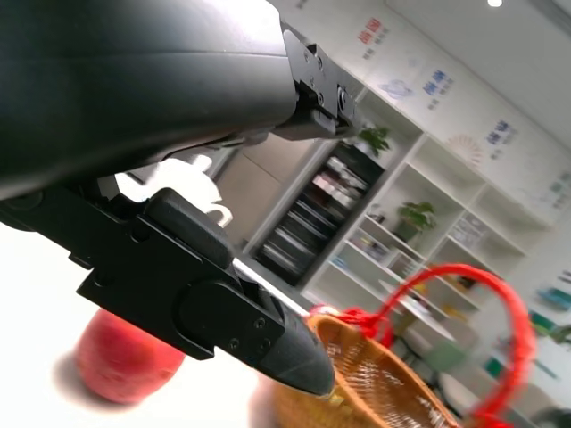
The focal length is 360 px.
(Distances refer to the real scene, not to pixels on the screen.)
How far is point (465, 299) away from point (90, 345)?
12.737ft

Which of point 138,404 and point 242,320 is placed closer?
point 242,320

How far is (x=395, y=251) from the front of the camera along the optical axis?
11.695ft

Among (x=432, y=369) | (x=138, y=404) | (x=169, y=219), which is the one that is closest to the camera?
(x=169, y=219)

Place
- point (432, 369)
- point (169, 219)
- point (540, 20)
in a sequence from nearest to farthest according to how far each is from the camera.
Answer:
point (169, 219)
point (540, 20)
point (432, 369)

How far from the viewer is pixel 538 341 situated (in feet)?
9.13

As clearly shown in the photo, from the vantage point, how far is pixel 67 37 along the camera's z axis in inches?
1.99

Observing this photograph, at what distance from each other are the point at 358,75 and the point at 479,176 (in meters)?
1.49

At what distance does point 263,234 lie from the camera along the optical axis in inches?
145.37

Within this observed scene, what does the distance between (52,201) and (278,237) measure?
3.63 meters

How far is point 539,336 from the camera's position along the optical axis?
2.80 m

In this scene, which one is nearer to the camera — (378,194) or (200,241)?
(200,241)

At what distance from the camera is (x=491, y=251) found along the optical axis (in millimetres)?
3518

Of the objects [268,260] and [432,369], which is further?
[268,260]

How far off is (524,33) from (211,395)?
3.08 meters

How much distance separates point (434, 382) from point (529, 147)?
229.7 centimetres

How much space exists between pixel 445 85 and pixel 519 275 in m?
1.93

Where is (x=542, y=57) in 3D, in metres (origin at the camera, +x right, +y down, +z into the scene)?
(1.822, -1.138, 2.537)

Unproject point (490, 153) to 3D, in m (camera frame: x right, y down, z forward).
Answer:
(1.858, -0.563, 3.267)

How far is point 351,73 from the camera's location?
10.489 ft

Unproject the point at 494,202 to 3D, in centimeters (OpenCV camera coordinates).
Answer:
(202.1, -11.3, 347.7)

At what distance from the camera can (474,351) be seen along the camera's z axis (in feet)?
10.75

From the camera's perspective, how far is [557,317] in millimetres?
2761
